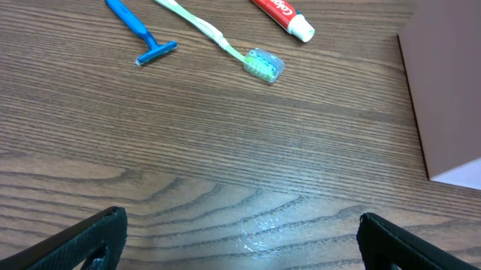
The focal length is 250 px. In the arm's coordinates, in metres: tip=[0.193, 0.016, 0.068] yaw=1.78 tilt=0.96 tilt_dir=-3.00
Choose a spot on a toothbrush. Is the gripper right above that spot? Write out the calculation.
Toothbrush: at (263, 64)
Spot straight below the gripper: (228, 242)
Offset right in the image ≈ 0.026 m
Offset up in the image ≈ 0.153 m
Image right, in the arm's axes = (cos(yaw), sin(yaw)) = (cos(1.78), sin(1.78)) = (-0.208, 0.978)
Image up, in the arm's axes = (-sin(yaw), cos(yaw)) = (-0.978, -0.208)
Move = offset right × image right + offset up × image up = 0.026 × (-0.208, 0.978) + 0.153 × (-0.978, -0.208) = (-0.155, -0.006) m
New position = tip + move = (0.193, 0.016) + (-0.155, -0.006) = (0.038, 0.010) m
Length of the move = √((-0.155)² + (-0.006)²) = 0.155 m
Lined up (within 0.02 m)? 0.155 ≥ 0.02, so no
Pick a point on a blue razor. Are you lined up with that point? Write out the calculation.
Blue razor: at (158, 49)
Spot straight below the gripper: (228, 242)
Offset right in the image ≈ -0.072 m
Offset up in the image ≈ 0.165 m
Image right, in the arm's axes = (cos(yaw), sin(yaw)) = (cos(1.78), sin(1.78)) = (-0.208, 0.978)
Image up, in the arm's axes = (-sin(yaw), cos(yaw)) = (-0.978, -0.208)
Move = offset right × image right + offset up × image up = -0.072 × (-0.208, 0.978) + 0.165 × (-0.978, -0.208) = (-0.146, -0.105) m
New position = tip + move = (0.193, 0.016) + (-0.146, -0.105) = (0.047, -0.089) m
Length of the move = √((-0.146)² + (-0.105)²) = 0.180 m
Lined up (within 0.02 m)? 0.180 ≥ 0.02, so no
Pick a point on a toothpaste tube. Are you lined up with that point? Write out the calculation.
Toothpaste tube: at (284, 13)
Spot straight below the gripper: (228, 242)
Offset right in the image ≈ 0.051 m
Offset up in the image ≈ 0.225 m
Image right, in the arm's axes = (cos(yaw), sin(yaw)) = (cos(1.78), sin(1.78)) = (-0.208, 0.978)
Image up, in the arm's axes = (-sin(yaw), cos(yaw)) = (-0.978, -0.208)
Move = offset right × image right + offset up × image up = 0.051 × (-0.208, 0.978) + 0.225 × (-0.978, -0.208) = (-0.231, 0.003) m
New position = tip + move = (0.193, 0.016) + (-0.231, 0.003) = (-0.038, 0.019) m
Length of the move = √((-0.231)² + 0.003²) = 0.231 m
Lined up (within 0.02 m)? 0.231 ≥ 0.02, so no
